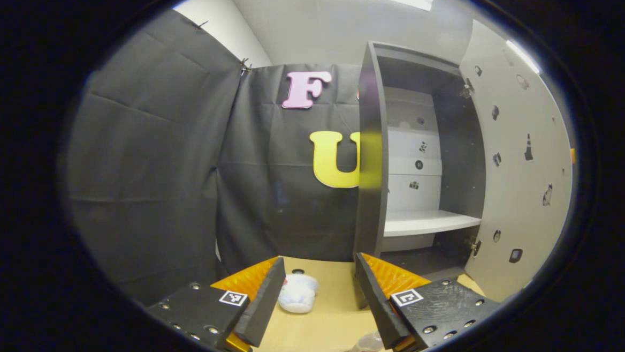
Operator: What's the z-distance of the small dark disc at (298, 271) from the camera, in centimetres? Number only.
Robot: 71.0
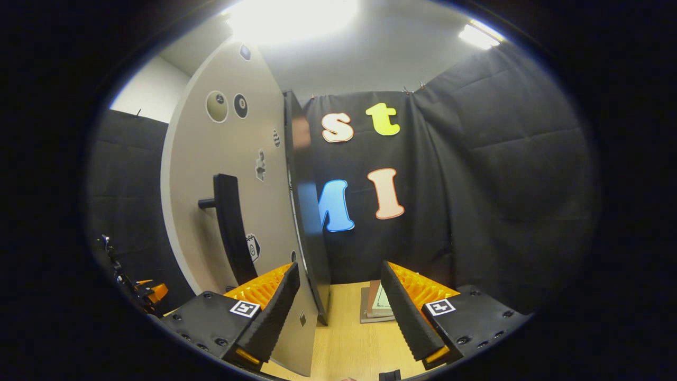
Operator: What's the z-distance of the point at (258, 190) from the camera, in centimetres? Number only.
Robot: 25.0
